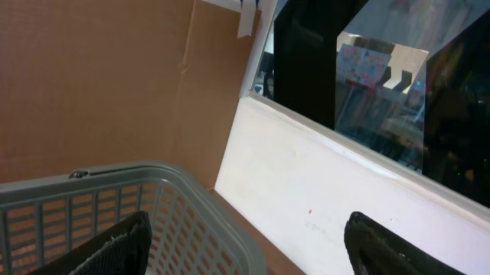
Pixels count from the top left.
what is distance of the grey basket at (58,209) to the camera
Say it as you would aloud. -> Three hundred sixty-five millimetres
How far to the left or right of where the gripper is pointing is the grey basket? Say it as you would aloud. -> Two hundred seventy-nine millimetres left
